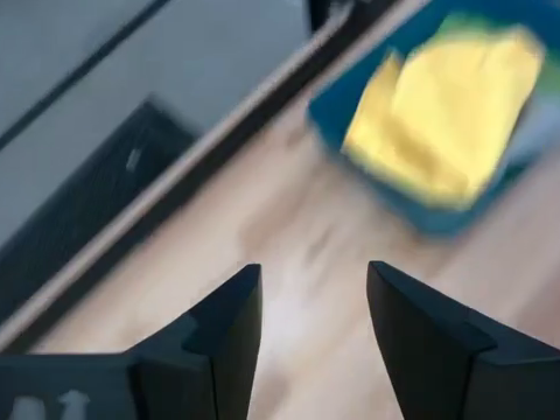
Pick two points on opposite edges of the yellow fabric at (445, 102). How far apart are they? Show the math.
Actual size ~ 13.9 cm
Opposite edges: (377, 71), (510, 132)
Apparent size = sqrt((510 - 377)**2 + (132 - 71)**2) = 146 px
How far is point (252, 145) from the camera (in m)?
0.441
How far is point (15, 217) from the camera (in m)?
1.518
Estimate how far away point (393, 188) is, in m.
0.342
